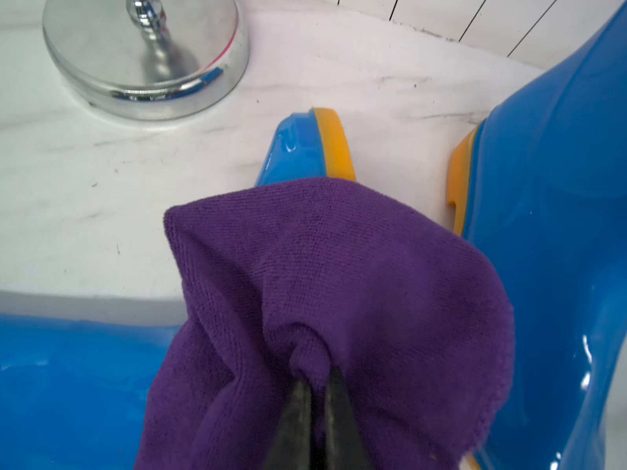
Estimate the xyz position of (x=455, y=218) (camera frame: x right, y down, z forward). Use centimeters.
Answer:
(11.2, -1.2, 20.5)

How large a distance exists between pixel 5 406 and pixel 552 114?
322 millimetres

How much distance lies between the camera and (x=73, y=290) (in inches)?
6.52

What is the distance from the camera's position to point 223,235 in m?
0.10

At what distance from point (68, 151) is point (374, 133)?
0.765 feet

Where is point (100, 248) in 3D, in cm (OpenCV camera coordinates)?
(-13.9, 0.8, 17.5)

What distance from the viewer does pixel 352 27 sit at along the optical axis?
26.5 centimetres

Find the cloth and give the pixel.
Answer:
(337, 276)

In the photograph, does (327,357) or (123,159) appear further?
(123,159)

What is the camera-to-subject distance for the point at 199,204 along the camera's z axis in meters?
0.10

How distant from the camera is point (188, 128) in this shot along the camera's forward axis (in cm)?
20.8

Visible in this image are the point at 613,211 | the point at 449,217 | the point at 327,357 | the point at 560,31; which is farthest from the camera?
the point at 560,31

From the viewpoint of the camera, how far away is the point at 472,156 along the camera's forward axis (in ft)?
0.66

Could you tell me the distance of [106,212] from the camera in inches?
7.15

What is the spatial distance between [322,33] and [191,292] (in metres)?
0.26

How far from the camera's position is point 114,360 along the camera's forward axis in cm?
14.3

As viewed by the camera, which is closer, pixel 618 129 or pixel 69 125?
pixel 618 129

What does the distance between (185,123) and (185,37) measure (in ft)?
0.20
